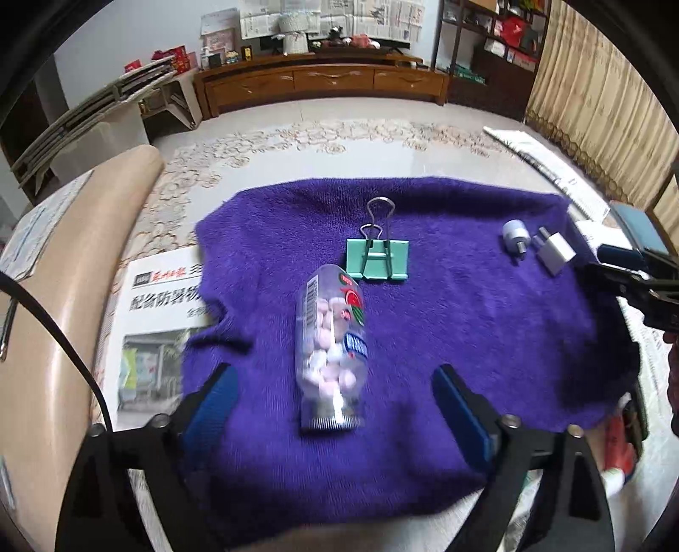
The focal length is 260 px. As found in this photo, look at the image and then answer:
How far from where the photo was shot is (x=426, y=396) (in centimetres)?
13.3

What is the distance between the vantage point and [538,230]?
0.661 ft

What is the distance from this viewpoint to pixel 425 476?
0.108 metres

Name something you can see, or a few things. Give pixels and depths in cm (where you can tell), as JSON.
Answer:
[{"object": "red-and-white tube", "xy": [617, 453]}, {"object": "green binder clip", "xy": [378, 259], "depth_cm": 16.5}, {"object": "purple towel", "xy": [487, 323], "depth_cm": 15.5}, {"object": "clear candy bottle", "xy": [331, 339]}]

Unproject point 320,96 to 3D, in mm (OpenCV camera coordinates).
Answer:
(-101, -1365, 1410)

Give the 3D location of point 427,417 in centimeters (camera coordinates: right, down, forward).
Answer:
(5.0, 6.7, 12.6)

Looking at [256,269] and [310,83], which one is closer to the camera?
[256,269]

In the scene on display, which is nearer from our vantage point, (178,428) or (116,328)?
(178,428)

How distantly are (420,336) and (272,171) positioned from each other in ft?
0.717

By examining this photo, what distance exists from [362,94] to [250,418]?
1984 millimetres

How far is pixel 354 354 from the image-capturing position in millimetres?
118

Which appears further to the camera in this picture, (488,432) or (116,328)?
(116,328)

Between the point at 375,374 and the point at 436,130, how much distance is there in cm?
37.5

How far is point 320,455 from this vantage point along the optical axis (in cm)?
11.6

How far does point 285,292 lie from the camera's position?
16.6 cm

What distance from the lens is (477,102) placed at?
1529 mm

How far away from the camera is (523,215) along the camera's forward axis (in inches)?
7.95

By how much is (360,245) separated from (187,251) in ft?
0.470
